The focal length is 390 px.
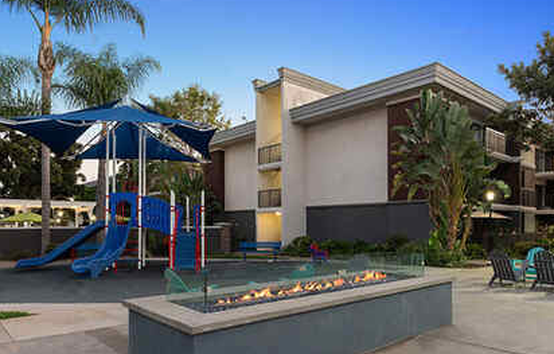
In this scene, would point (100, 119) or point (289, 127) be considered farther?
point (289, 127)

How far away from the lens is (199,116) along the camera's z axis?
34.4 meters

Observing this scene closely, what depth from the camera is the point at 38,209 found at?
2851 centimetres

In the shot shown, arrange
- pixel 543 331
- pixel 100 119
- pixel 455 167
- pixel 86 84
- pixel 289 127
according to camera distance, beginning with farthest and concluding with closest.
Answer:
pixel 289 127
pixel 86 84
pixel 455 167
pixel 100 119
pixel 543 331

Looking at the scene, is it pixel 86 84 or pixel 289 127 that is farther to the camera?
pixel 289 127

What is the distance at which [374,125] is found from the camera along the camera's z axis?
21324 mm

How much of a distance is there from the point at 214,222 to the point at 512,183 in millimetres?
19341

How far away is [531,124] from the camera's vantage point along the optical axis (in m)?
19.2

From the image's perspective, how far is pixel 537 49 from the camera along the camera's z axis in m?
18.6

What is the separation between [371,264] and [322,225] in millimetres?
16629

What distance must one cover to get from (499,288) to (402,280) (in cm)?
610

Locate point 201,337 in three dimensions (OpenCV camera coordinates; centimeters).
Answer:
(-71, 150, 352)

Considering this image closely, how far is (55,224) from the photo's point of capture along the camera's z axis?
2410 cm

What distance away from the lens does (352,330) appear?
5.03 meters

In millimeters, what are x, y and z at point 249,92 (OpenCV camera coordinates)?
(-1872, -5576, 26959)

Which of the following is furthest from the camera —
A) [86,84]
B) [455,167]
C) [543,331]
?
[86,84]

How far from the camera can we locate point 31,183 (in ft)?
109

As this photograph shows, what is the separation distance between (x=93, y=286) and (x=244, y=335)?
8.63 meters

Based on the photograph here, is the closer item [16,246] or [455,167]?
[455,167]

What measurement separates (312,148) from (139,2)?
11913 millimetres

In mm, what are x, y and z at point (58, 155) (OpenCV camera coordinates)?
(-9225, -868, 16429)

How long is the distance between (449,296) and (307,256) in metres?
14.2

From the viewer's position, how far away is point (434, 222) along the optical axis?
17.3m
